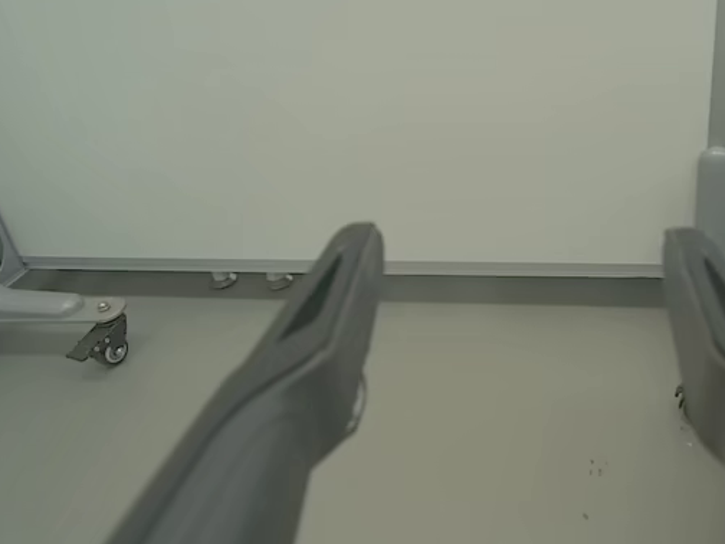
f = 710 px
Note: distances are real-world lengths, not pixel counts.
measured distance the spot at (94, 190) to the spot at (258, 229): 22.8 cm
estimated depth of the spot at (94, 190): 100.7 cm
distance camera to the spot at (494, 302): 94.6 cm
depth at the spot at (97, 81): 90.6 cm
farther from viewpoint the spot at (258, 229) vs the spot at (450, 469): The spot at (258, 229)
